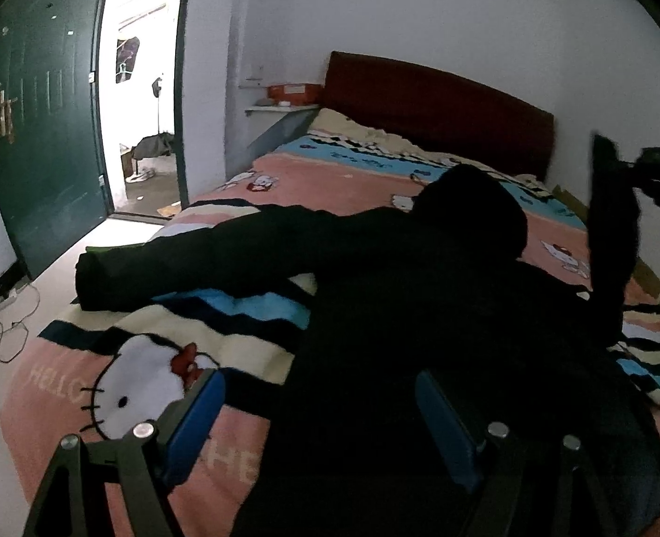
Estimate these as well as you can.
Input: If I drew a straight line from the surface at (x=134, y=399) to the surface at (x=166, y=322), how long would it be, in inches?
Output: 3.9 in.
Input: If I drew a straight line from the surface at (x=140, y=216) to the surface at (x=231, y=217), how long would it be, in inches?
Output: 58.9 in.
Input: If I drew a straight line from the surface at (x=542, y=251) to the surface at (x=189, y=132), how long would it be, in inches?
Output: 59.5 in.
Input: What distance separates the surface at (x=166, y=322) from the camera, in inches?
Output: 11.1 in.
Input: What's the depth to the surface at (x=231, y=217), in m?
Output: 0.530 m.
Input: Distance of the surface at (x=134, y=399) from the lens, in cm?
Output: 20.4 cm.
